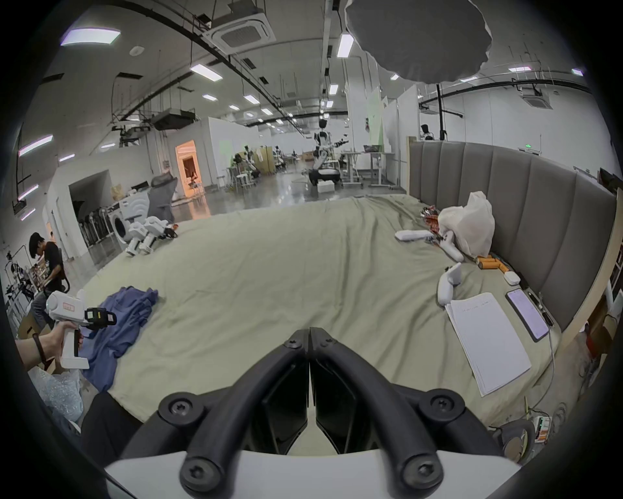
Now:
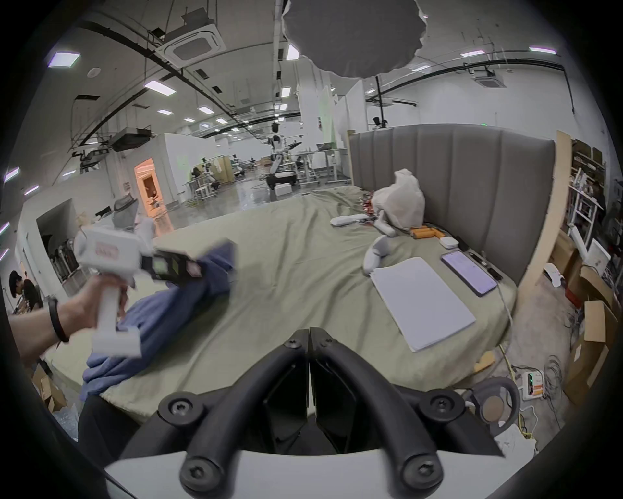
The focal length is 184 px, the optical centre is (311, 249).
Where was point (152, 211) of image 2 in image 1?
[190, 192]
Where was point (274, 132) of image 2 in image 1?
[321, 127]
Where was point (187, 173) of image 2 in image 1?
[228, 159]
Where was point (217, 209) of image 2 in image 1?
[255, 198]
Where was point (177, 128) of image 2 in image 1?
[221, 114]
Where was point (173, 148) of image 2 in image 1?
[216, 133]
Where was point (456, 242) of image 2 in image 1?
[518, 278]
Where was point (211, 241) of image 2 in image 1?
[257, 236]
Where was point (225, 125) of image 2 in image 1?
[270, 116]
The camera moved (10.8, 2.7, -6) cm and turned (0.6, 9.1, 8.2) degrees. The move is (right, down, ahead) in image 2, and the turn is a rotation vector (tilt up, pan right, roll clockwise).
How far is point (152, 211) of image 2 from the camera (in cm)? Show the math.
Same point in image 1: (190, 192)
Lens distortion: too large to triangulate
Estimated depth ≈ 502.3 cm
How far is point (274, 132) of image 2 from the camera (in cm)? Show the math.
Same point in image 1: (321, 127)
Lens distortion: too large to triangulate
Estimated depth ≈ 357.1 cm
